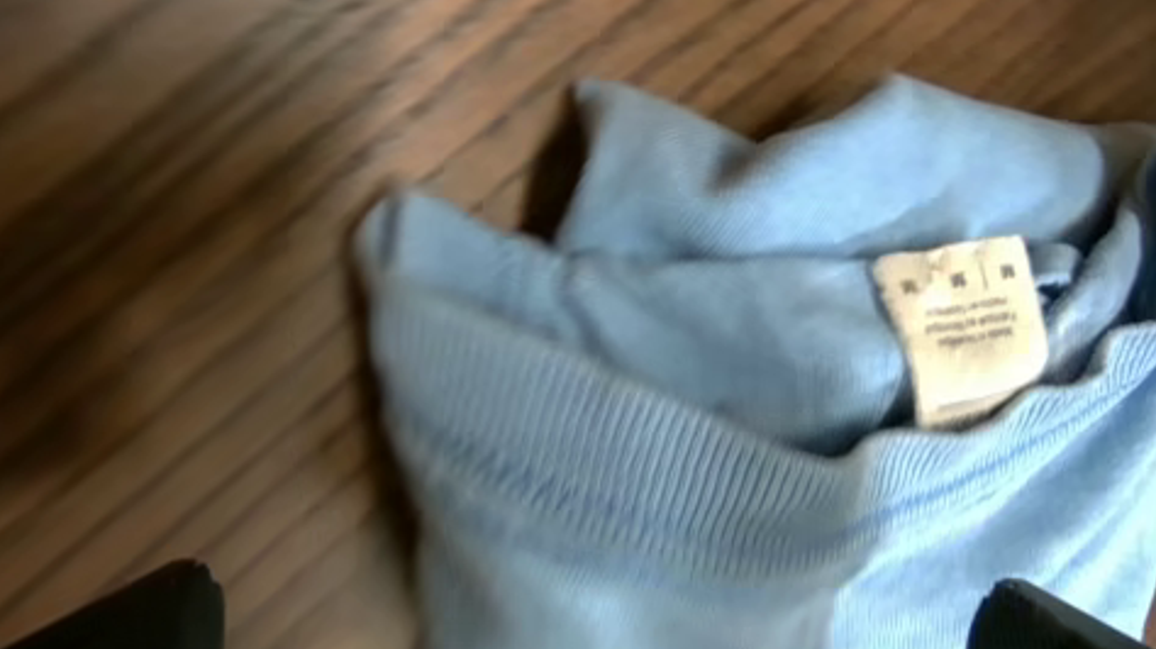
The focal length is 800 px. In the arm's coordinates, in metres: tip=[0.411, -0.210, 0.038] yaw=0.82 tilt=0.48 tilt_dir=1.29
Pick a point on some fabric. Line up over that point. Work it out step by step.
Fabric: at (715, 547)
Going straight down, the gripper lands at: (535, 530)
Gap right in the image ≈ 0.025 m
Gap up in the image ≈ -0.004 m
Image right, in the arm's axes = (cos(yaw), sin(yaw)) = (cos(0.82), sin(0.82)) = (0.682, 0.731)
Image up, in the arm's axes = (-sin(yaw), cos(yaw)) = (-0.731, 0.682)
Move = gap right × image right + gap up × image up = 0.025 × (0.682, 0.731) + (-0.004) × (-0.731, 0.682) = (0.020, 0.016) m
New position = tip + move = (0.411, -0.210) + (0.020, 0.016) = (0.431, -0.194) m
Distance to move = √(0.020² + 0.016²) = 0.026 m
Lined up before the move (within 0.02 m)? 0.026 ≥ 0.02, so no
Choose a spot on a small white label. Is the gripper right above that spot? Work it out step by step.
Small white label: at (959, 296)
Going straight down, the gripper lands at: (535, 530)
Gap right in the image ≈ 0.068 m
Gap up in the image ≈ 0.031 m
Image right, in the arm's axes = (cos(yaw), sin(yaw)) = (cos(0.82), sin(0.82)) = (0.682, 0.731)
Image up, in the arm's axes = (-sin(yaw), cos(yaw)) = (-0.731, 0.682)
Move = gap right × image right + gap up × image up = 0.068 × (0.682, 0.731) + 0.031 × (-0.731, 0.682) = (0.024, 0.071) m
New position = tip + move = (0.411, -0.210) + (0.024, 0.071) = (0.435, -0.139) m
Distance to move = √(0.024² + 0.071²) = 0.075 m
Lined up (within 0.02 m)? 0.075 ≥ 0.02, so no
